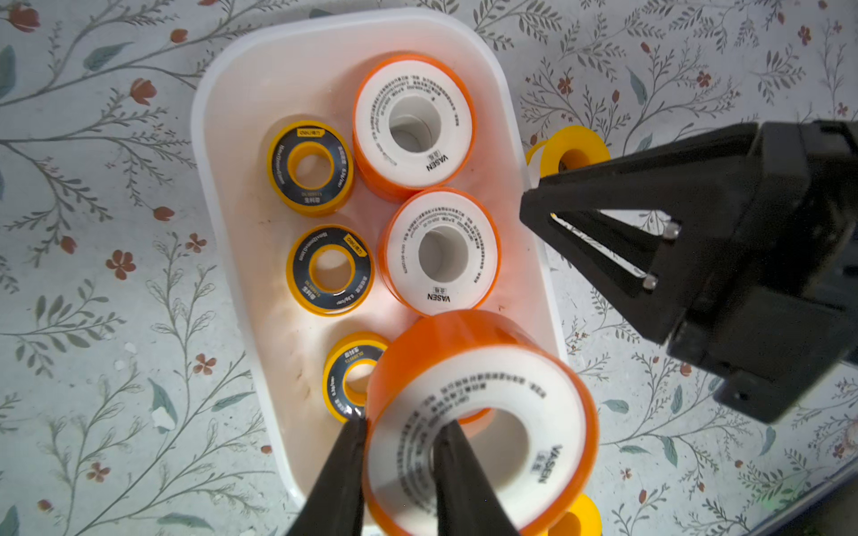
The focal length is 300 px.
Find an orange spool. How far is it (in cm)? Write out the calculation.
Location: (397, 105)
Opposite edges: (353, 146), (471, 99)
Size in the image = sqrt((471 - 353)**2 + (146 - 99)**2) = 127 px
True size ~ 7.5 cm
Distance = focal length * true size / size in the image = 300 * 7.5 / 127 = 17.7 cm
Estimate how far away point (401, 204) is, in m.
0.216
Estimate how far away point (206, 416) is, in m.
0.204
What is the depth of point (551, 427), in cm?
8.7
